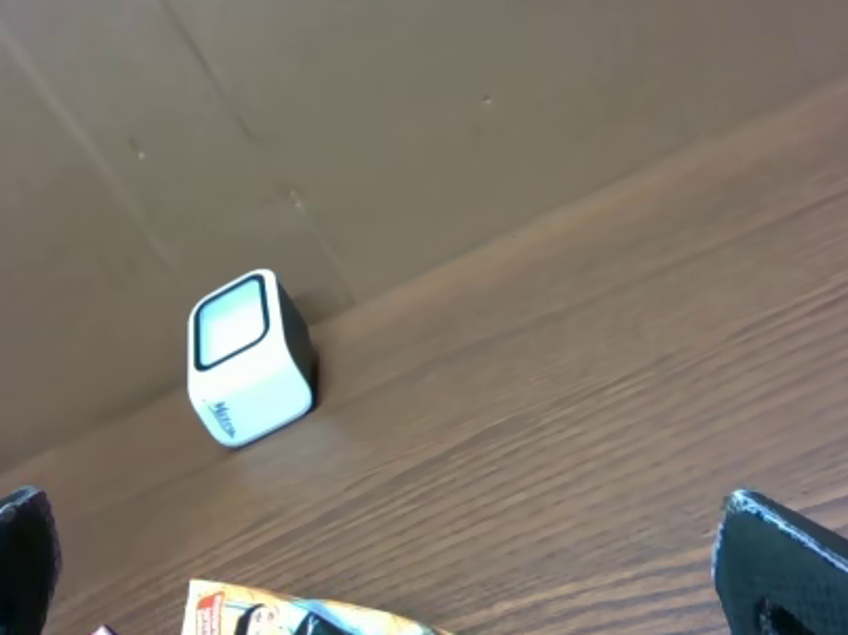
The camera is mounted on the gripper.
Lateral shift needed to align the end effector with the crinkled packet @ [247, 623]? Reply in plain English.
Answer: To line the gripper up with the crinkled packet @ [247, 623], it needs to move 5.7 cm to the left.
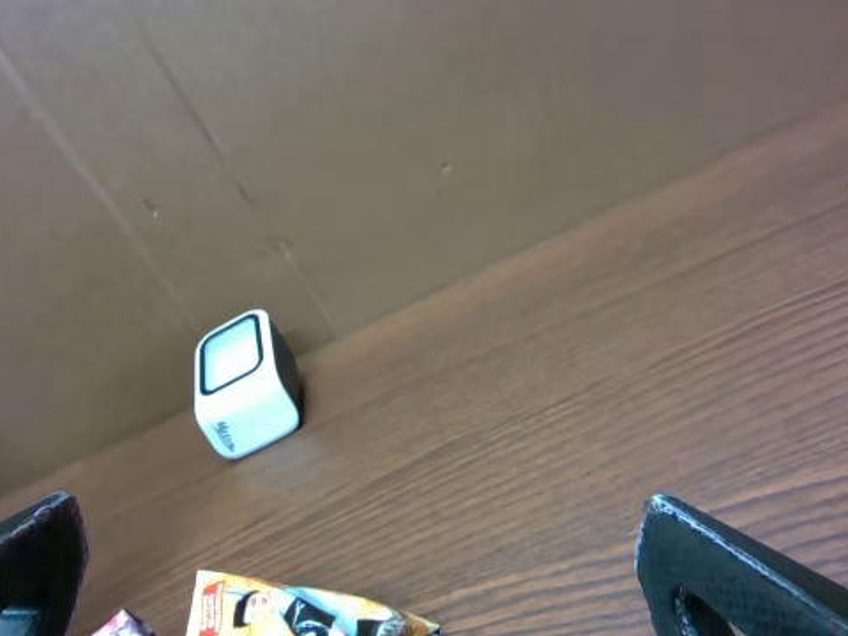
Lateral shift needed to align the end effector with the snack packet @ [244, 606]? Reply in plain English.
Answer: To line the gripper up with the snack packet @ [244, 606], it needs to move 5.7 cm to the left.
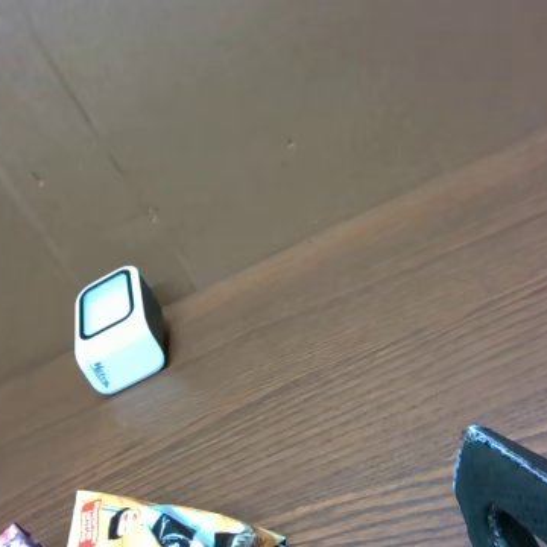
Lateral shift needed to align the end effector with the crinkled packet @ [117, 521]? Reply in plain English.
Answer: To line the gripper up with the crinkled packet @ [117, 521], it needs to move 5.7 cm to the left.
